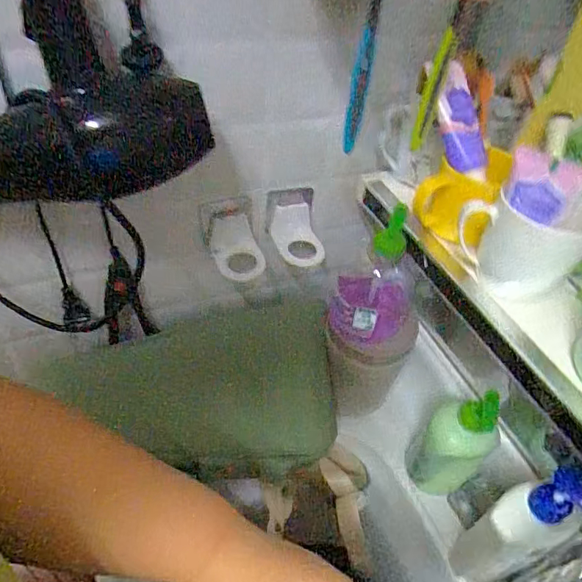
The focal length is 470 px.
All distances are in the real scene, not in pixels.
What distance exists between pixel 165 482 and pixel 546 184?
1.089 ft

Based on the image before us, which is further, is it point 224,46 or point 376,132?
point 376,132

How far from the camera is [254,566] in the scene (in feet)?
0.88

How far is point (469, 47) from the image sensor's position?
1.362ft

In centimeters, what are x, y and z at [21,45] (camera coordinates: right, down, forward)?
(-19.1, -17.3, 33.6)

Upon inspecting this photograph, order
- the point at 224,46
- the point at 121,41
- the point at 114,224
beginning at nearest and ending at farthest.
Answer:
the point at 224,46, the point at 121,41, the point at 114,224

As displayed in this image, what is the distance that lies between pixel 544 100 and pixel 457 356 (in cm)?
33.2

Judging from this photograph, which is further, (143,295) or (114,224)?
(143,295)

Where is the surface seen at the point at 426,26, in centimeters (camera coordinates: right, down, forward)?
(11.2, -21.8, 39.2)

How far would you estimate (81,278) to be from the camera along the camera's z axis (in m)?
0.51

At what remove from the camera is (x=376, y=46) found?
0.40 metres

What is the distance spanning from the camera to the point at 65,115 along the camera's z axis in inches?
13.38

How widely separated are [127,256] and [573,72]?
17.29 inches

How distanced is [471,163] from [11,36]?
375 millimetres

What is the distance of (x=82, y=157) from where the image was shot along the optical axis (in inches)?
14.49

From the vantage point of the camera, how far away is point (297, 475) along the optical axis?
0.56 metres

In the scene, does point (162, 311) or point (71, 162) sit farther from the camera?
point (162, 311)

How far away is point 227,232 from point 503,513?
392 mm

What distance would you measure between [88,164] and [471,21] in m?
0.34

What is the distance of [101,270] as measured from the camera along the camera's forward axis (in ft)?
1.67

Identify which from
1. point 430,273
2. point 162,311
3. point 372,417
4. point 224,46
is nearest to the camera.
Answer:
point 224,46

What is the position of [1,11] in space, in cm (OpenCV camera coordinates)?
(-19.5, -18.8, 31.9)

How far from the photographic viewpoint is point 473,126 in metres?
0.41
